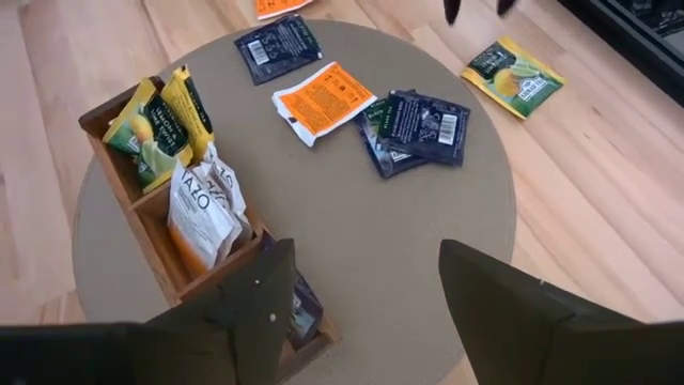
Input: In a mirrored copy of the camera image, which side of the yellow-green tea packet located at (511, 76) would the dark blue packet located at (392, 162) appear on: right or left?
Output: right
Input: For a grab at the centre of this view, which way should the robot correct to get the yellow-green tea packet located at (511, 76), right or left?
Output: right
